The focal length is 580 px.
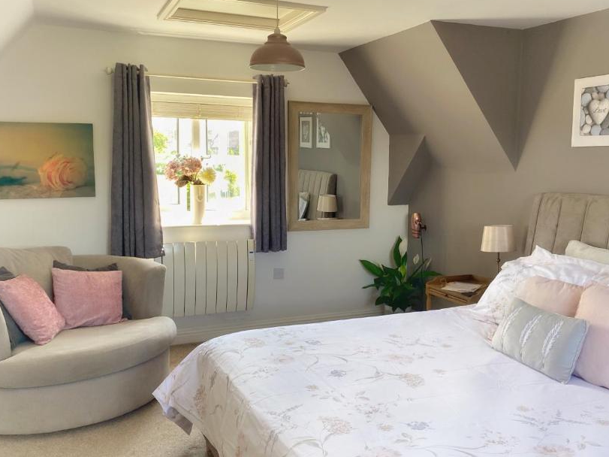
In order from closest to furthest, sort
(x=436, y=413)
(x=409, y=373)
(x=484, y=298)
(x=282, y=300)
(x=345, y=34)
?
(x=436, y=413), (x=409, y=373), (x=484, y=298), (x=345, y=34), (x=282, y=300)

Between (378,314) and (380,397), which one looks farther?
(378,314)

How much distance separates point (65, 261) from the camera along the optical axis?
12.9 ft

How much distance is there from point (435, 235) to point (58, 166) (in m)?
3.05

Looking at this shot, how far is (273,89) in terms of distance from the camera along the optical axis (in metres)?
4.67

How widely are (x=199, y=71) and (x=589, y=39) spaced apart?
2.76 m

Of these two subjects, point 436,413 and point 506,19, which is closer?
point 436,413

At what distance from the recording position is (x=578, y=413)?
209 centimetres

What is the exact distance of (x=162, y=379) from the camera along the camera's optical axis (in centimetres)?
363

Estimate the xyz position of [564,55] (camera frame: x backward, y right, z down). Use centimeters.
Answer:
(-363, 165, -109)

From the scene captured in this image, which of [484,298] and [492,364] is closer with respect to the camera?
[492,364]

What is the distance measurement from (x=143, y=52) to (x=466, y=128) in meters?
2.46

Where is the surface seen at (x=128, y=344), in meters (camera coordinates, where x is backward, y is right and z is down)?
(-3.31, -0.99, 0.65)

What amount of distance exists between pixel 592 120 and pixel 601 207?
548mm

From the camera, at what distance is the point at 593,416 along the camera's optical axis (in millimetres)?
2071

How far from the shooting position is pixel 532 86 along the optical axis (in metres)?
3.90

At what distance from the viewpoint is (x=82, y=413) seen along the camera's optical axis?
3.22 m

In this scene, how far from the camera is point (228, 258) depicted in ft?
15.4

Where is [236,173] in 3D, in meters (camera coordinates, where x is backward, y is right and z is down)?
(-4.92, -0.57, -0.46)

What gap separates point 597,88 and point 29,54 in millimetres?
3704

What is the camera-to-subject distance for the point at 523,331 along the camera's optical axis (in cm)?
258

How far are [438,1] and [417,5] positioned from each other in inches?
5.4

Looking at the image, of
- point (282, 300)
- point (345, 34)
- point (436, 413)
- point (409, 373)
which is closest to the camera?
point (436, 413)
